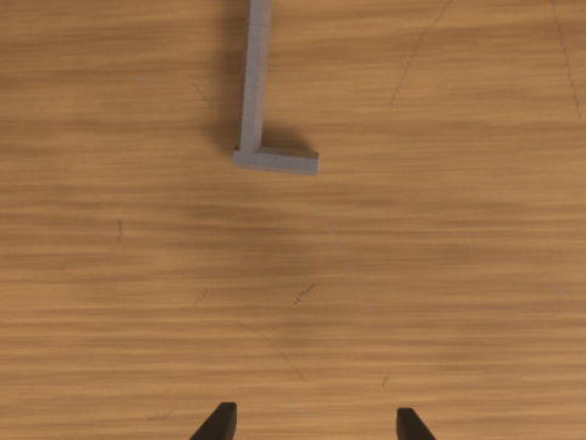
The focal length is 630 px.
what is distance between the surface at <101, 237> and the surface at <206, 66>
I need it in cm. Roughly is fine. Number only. 5
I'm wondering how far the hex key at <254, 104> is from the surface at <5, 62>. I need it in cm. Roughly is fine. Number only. 6
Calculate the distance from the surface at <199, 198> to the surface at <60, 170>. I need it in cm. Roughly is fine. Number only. 3
